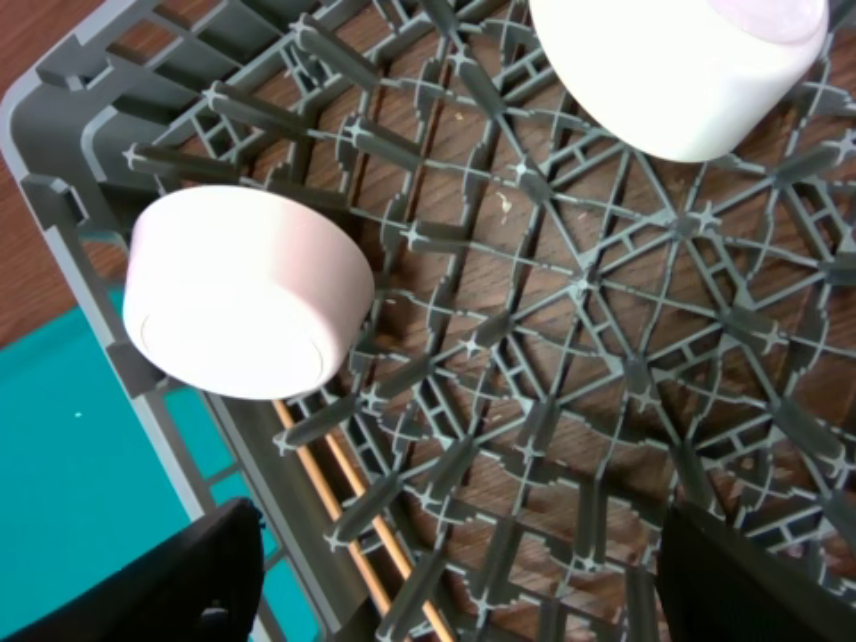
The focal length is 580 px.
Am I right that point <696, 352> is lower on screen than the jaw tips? No.
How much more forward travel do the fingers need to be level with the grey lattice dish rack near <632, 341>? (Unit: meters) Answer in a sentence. The gripper's remaining advance to be level with the grey lattice dish rack near <632, 341> is 0.205m.
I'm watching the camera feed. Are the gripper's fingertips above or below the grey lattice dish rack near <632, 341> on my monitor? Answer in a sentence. The gripper's fingertips appear below the grey lattice dish rack near <632, 341> in the picture.
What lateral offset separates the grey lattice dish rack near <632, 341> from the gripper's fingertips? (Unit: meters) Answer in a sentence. In the left-right direction, the grey lattice dish rack near <632, 341> is displaced from the claw by 0.091m right.
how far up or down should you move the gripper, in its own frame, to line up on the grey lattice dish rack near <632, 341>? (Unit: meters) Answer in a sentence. In the gripper frame, the vertical correction needed to align with the grey lattice dish rack near <632, 341> is 0.069m down.
